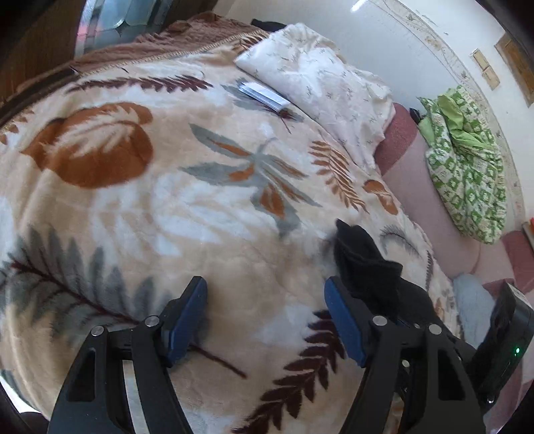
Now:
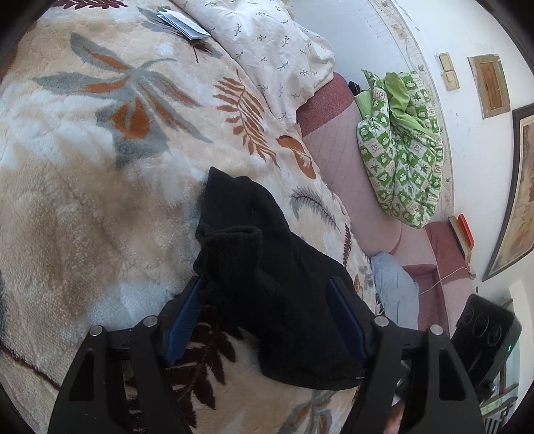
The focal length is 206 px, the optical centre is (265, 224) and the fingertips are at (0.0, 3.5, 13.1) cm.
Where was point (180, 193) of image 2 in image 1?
[313, 249]
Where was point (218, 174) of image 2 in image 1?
[343, 225]
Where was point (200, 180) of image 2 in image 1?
[323, 238]
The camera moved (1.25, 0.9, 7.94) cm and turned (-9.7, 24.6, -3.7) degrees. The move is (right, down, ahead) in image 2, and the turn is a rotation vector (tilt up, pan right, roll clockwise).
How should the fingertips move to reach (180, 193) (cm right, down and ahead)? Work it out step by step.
Same point in image 1: (313, 249)
Lens distortion: too large to triangulate
Estimated depth ≈ 11.9 cm
Right of the camera ≈ -5.3 cm
Down from the camera ≈ -1.9 cm
Offset = (right, down, depth) − fingertips = (-5.3, -1.9, 11.9) − (0.0, 3.5, 13.1) = (-5.3, -5.4, -1.2) cm
Would the fingertips close on that exact spot? no
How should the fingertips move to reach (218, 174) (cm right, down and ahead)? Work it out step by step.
Same point in image 1: (343, 225)
Lens distortion: too large to triangulate
Estimated depth ≈ 14.6 cm
Right of the camera ≈ -3.5 cm
Down from the camera ≈ -3.7 cm
Offset = (right, down, depth) − fingertips = (-3.5, -3.7, 14.6) − (0.0, 3.5, 13.1) = (-3.5, -7.2, 1.5) cm
Would the fingertips close on that exact spot? no
